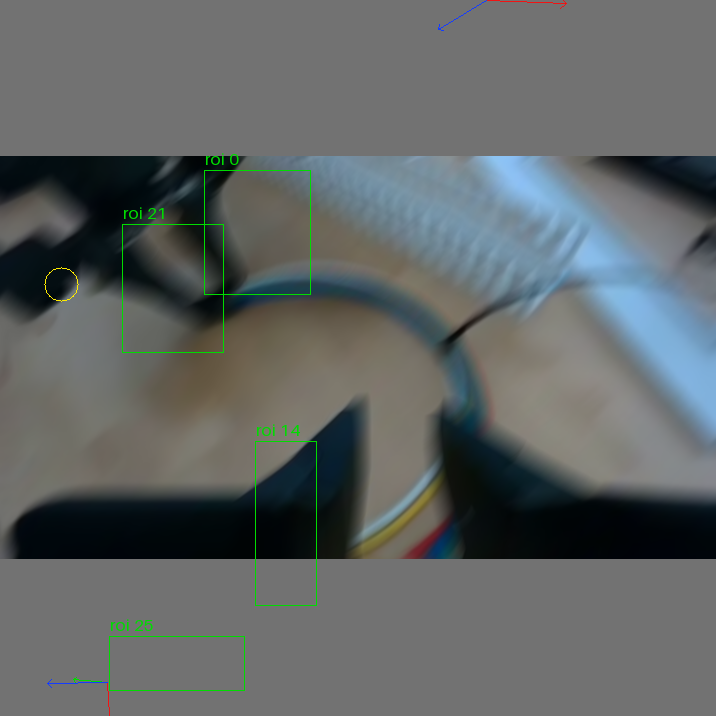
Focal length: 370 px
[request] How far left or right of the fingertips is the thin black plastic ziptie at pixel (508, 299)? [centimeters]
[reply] Around 9.1 cm to the right.
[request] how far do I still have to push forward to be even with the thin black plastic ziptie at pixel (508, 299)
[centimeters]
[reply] About 15.3 cm, forward only.
